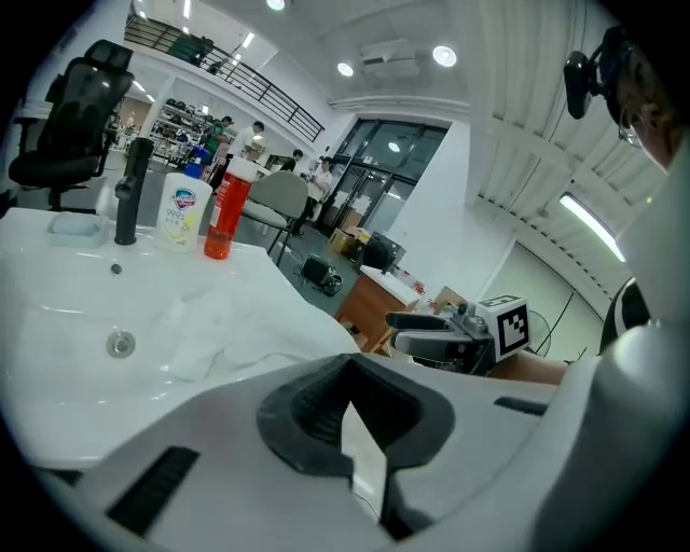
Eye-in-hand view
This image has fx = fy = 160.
The camera is separated from pixel column 387, row 190 by 4.23 metres.
In camera coordinates, pixel column 355, row 166 has a depth of 4.82 metres.
The z-distance from the camera to pixel column 215, row 278 is 0.27 metres.
When pixel column 299, row 136 and pixel column 242, row 195 are compared by distance to the camera, the closer is pixel column 242, row 195.
The actual distance between pixel column 215, row 278 and pixel column 350, row 235 is close to 3.89 metres.
Measured point to point, pixel column 355, row 166 and pixel column 242, row 195 are 5.70 metres apart.
The actual distance between pixel column 436, row 188 and pixel column 299, row 136 is close to 5.08 metres.
Pixel column 350, row 235 lies at roughly 4.02 metres from the camera.
